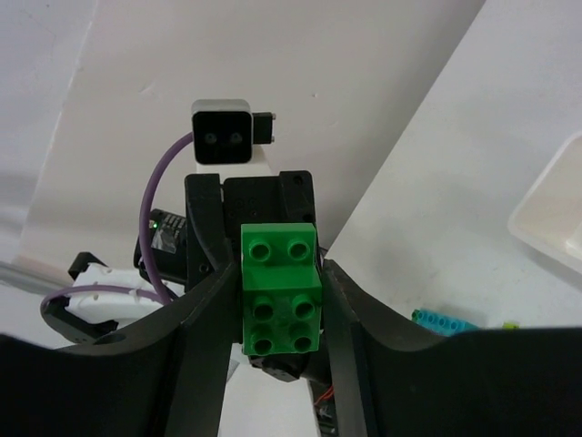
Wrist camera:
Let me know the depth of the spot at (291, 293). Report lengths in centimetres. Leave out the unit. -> 13.3
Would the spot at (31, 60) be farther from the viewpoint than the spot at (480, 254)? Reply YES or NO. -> YES
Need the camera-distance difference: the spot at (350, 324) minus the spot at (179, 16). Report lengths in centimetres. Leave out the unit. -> -49.5
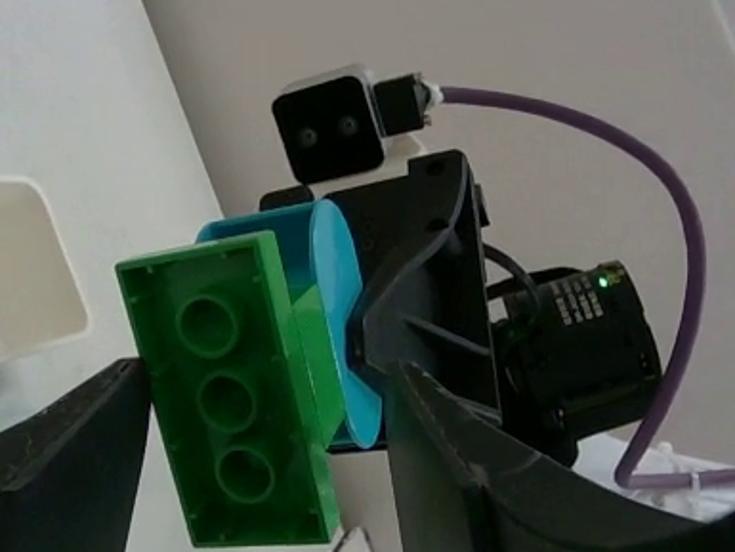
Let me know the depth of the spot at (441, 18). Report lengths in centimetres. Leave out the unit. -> 81.9
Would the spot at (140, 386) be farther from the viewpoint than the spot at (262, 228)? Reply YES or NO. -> NO
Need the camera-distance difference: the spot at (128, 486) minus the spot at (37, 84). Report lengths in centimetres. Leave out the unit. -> -43.9
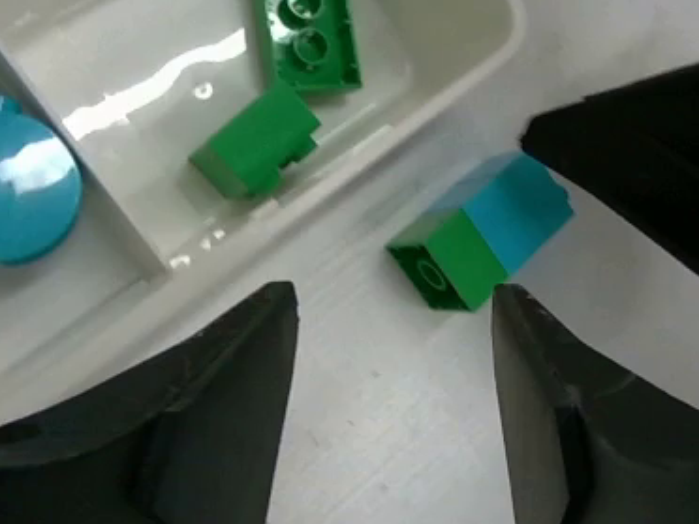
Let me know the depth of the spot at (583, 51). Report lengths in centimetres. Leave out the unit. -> 31.0
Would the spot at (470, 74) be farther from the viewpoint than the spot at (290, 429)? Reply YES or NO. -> NO
